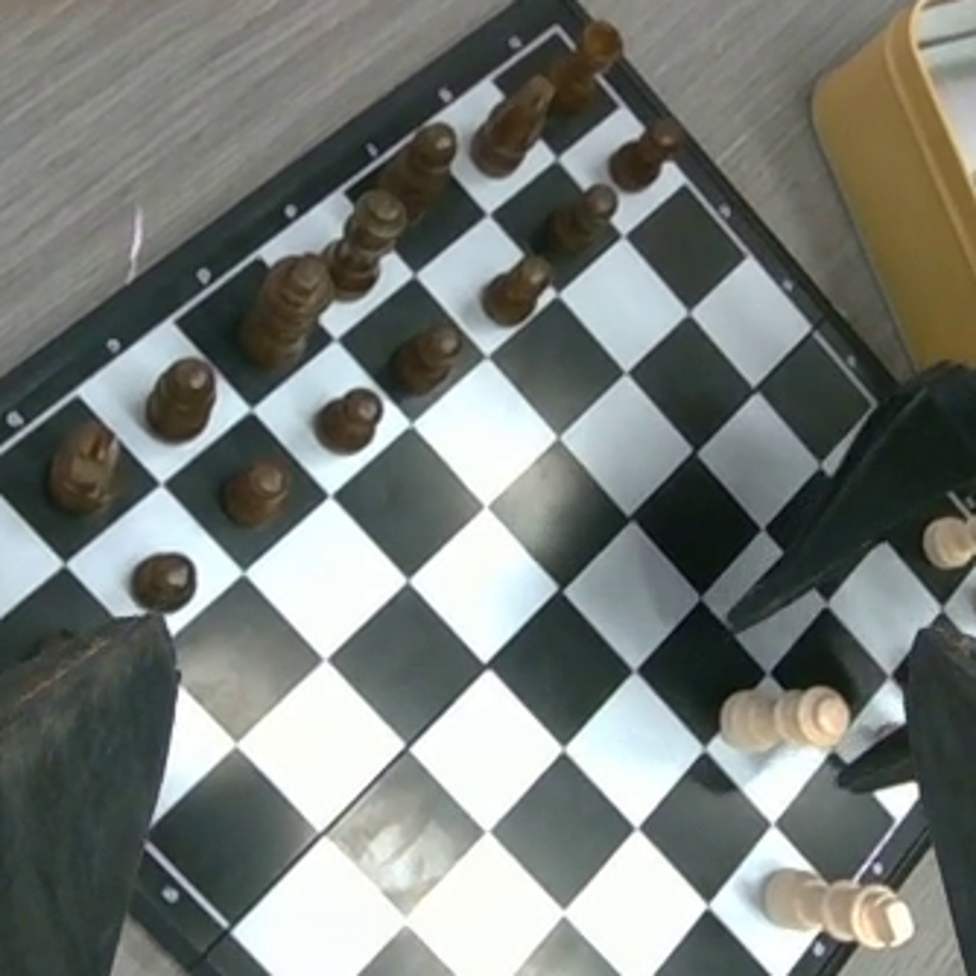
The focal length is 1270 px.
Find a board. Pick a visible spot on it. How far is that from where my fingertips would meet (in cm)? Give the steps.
Where the fingertips would meet: pixel (530, 650), depth ≈ 14.9 cm
Board: pixel (469, 848), depth ≈ 34.3 cm
Ahead = object depth - fingertip depth = 34.3 - 14.9 = 19.4 cm
Right of the fingertips ≈ -2.1 cm
Down from the fingertips ≈ 7.8 cm
Straight-line distance = √(ahead² + right² + down²) = √(19.4² + (-2.1)² + 7.8²) = 21.0 cm
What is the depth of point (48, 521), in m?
0.320
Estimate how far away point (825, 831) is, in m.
0.383
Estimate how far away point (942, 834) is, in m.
0.135
